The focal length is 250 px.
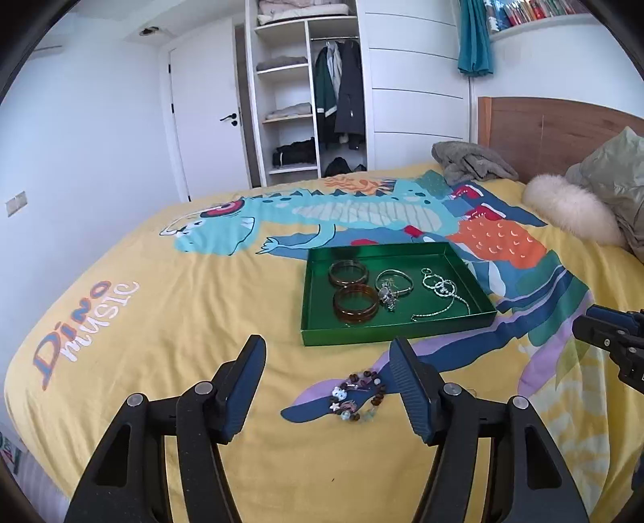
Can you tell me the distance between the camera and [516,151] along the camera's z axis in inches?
32.66

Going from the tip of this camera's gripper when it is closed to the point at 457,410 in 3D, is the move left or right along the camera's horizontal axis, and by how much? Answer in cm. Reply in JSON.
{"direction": "right", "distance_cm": 4.1}

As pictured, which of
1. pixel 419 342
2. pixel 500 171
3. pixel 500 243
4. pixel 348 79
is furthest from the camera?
pixel 348 79

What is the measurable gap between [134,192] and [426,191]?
85.45 inches

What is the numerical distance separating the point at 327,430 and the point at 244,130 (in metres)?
2.112

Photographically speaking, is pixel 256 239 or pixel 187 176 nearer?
pixel 256 239

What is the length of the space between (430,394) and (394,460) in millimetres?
206

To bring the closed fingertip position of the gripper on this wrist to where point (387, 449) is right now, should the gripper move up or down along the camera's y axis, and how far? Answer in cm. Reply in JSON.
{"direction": "down", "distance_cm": 15.3}

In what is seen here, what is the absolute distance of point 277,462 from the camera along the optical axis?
0.208 meters

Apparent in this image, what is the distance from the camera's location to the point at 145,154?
5.218 ft

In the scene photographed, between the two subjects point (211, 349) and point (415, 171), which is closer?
point (211, 349)

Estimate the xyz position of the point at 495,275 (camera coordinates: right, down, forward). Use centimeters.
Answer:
(32.8, 0.3, 40.4)

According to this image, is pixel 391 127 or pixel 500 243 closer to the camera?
pixel 500 243

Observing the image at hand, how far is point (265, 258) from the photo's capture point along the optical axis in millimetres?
543

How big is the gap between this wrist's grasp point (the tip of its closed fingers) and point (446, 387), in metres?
0.072

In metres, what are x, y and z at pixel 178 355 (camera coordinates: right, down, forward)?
(-0.237, 0.130, 0.328)

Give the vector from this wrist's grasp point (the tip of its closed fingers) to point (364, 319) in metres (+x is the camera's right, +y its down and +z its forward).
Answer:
(0.056, 0.035, 0.242)

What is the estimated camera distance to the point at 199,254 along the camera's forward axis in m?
0.582

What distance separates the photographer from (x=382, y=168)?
1.502 meters

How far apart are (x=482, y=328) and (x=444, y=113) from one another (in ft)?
5.077

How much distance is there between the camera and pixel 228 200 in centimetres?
103.8

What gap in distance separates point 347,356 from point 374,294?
12.3 centimetres

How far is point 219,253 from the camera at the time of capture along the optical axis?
22.73 inches

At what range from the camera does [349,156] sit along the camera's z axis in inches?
68.60

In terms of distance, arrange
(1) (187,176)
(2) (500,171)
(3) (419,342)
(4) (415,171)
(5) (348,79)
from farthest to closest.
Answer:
(1) (187,176) > (5) (348,79) > (4) (415,171) > (2) (500,171) > (3) (419,342)

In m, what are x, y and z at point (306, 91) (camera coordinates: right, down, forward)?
(-0.167, -1.489, 1.625)

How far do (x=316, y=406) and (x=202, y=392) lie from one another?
9.16 inches
